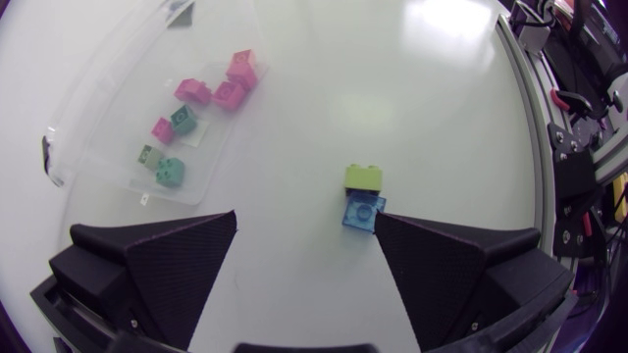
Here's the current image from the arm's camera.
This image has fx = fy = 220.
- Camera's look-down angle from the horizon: 69°
